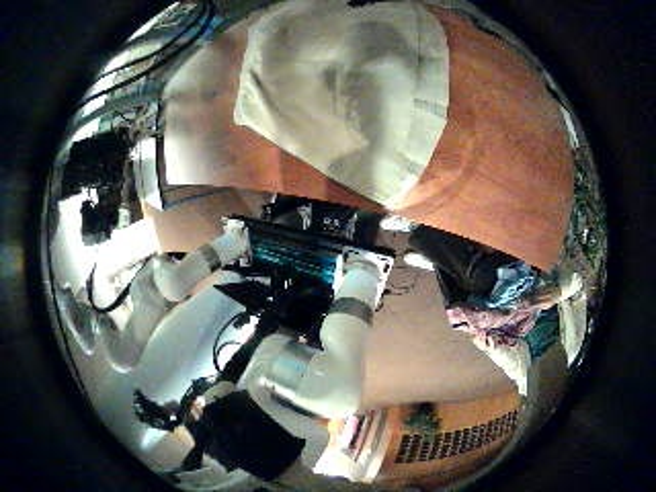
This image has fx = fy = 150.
Query: From the camera, how far is pixel (345, 337)? Tell me briefly.
Result: Approximately 22.3 centimetres.
Query: Say which is more distant from the camera: pixel (304, 113) or the dark equipment rack located at (308, 251). Tell me briefly.
Result: That would be the dark equipment rack located at (308, 251).
Query: Find the distance between pixel (439, 361) and the camera. Tell me briefly.
Result: It's about 138.9 centimetres away.
Query: whether pixel (388, 257) is farther from the viewer than pixel (421, 179)
Result: Yes
Query: how far pixel (439, 361) from the dark equipment rack located at (308, 251)
Tell me briefly.
Result: Roughly 244.1 centimetres in a straight line.
